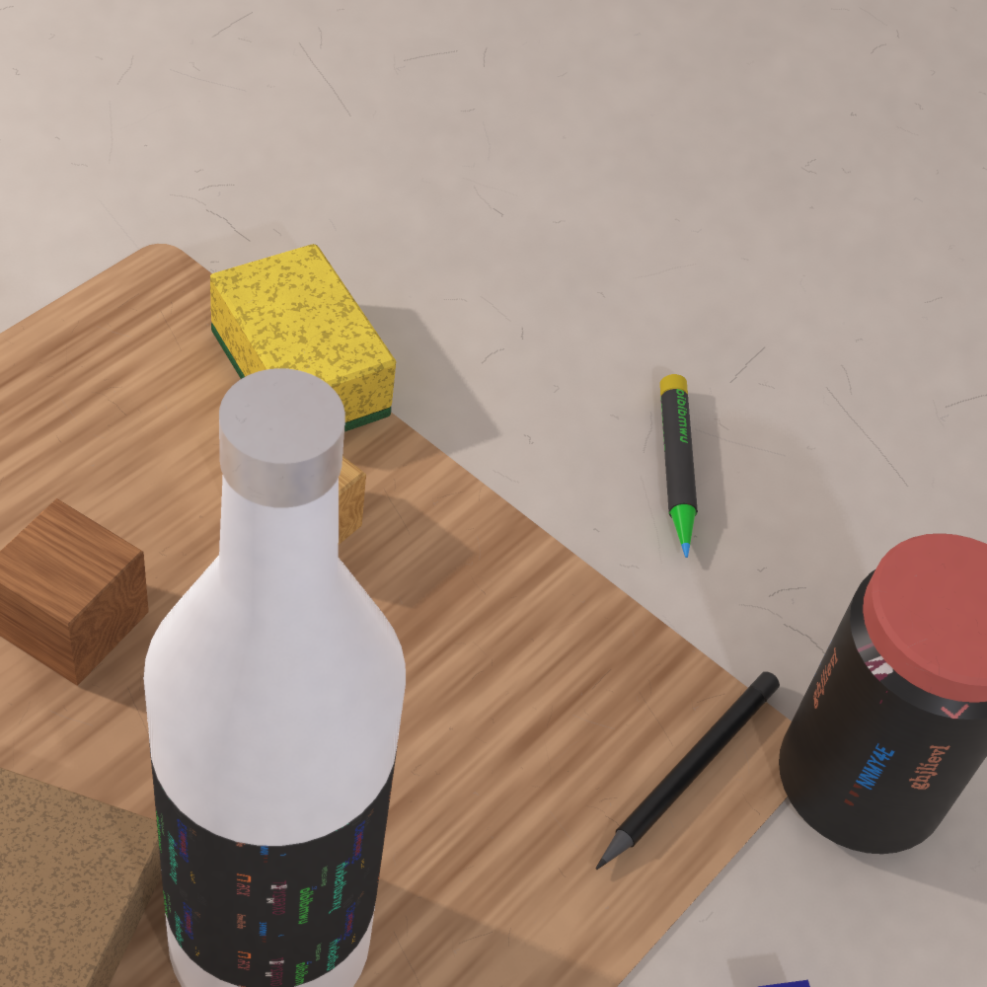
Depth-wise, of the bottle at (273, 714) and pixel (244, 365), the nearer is the bottle at (273, 714).
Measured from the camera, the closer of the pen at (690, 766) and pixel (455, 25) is the pen at (690, 766).
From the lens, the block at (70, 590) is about 26.3 in away.
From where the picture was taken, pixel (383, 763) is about 19.6 in away.
